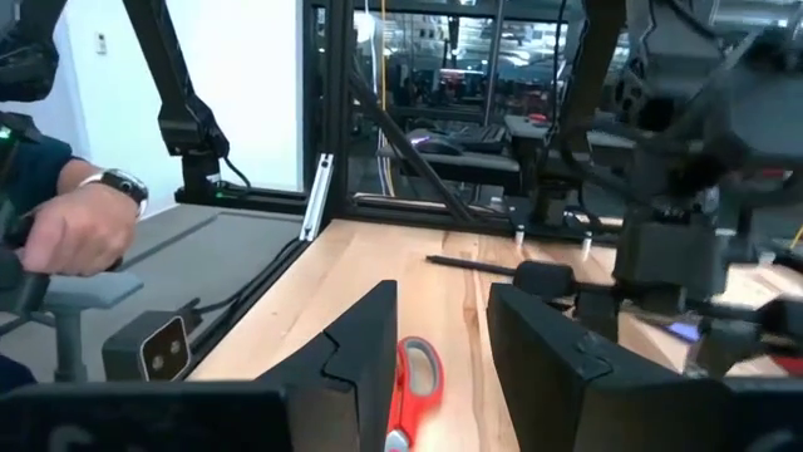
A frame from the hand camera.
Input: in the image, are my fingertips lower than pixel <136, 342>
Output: no
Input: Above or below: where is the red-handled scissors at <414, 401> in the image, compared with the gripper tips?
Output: below
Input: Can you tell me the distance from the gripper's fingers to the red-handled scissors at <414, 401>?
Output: 20.8 cm
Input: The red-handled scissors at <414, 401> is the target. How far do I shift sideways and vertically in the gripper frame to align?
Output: 0.7 cm left and 16.2 cm down
